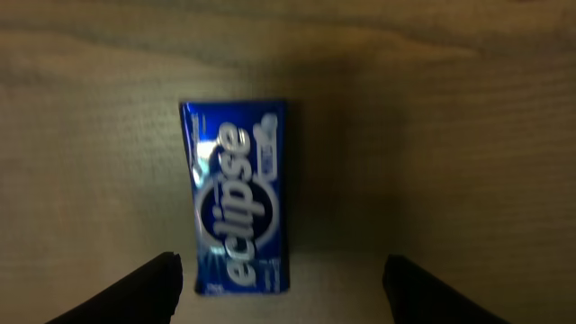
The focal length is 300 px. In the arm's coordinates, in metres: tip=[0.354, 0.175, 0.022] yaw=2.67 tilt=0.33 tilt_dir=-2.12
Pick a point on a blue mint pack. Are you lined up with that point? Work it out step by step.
Blue mint pack: pixel (239, 211)
Going straight down, the gripper lands at: (286, 241)
Error right in the picture: about -0.018 m
Error up in the picture: about 0.012 m
Picture right, in the arm's axes = (cos(yaw), sin(yaw)) = (cos(2.67), sin(2.67)) = (-0.891, 0.454)
Picture up, in the arm's axes = (-sin(yaw), cos(yaw)) = (-0.454, -0.891)
Move = error right * picture right + error up * picture up = -0.018 * (-0.891, 0.454) + 0.012 * (-0.454, -0.891) = (0.011, -0.019) m
New position = tip + move = (0.354, 0.175) + (0.011, -0.019) = (0.365, 0.156) m
Distance to move = sqrt(0.011^2 + (-0.019)^2) = 0.022 m
Lined up (within 0.02 m)? 0.022 >= 0.02, so no
